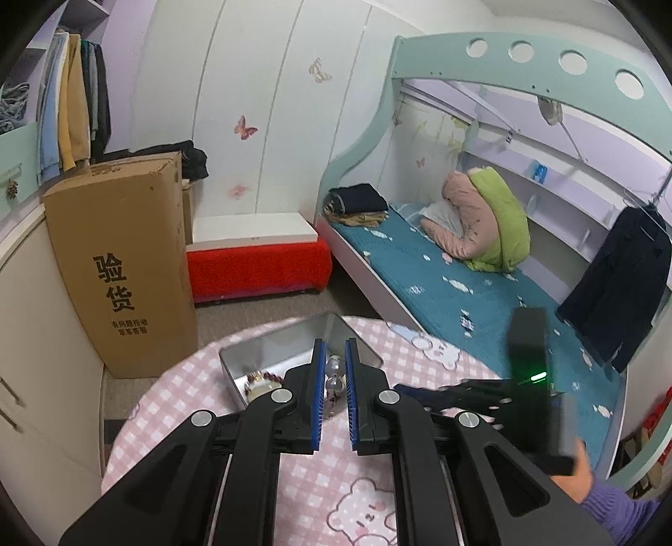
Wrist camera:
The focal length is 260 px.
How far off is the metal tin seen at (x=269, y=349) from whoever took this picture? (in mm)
276
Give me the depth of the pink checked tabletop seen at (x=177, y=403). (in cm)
22.6
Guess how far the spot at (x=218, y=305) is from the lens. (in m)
1.313
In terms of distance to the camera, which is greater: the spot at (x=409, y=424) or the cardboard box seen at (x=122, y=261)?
cardboard box seen at (x=122, y=261)
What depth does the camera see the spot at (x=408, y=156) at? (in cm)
163.4
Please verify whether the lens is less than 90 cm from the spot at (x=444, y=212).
no
